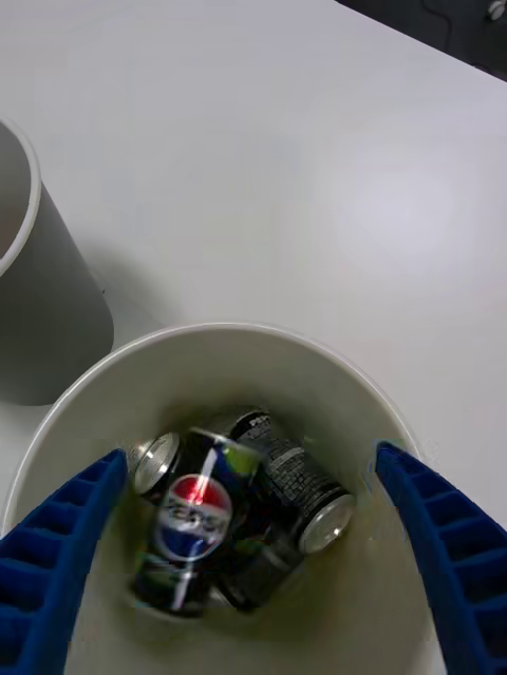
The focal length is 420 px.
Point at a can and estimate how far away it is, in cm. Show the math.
Pixel: (189, 535)
Opposite edges: (157, 513), (229, 540)
Size in the image = √((229 - 157)² + (540 - 513)²) = 77 px
Real size ≈ 5.1 cm
Distance = focal length · real size / size in the image = 420 · 5.1 / 77 = 27.8 cm
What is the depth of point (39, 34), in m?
0.664
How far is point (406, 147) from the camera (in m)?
0.569
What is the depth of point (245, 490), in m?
0.302
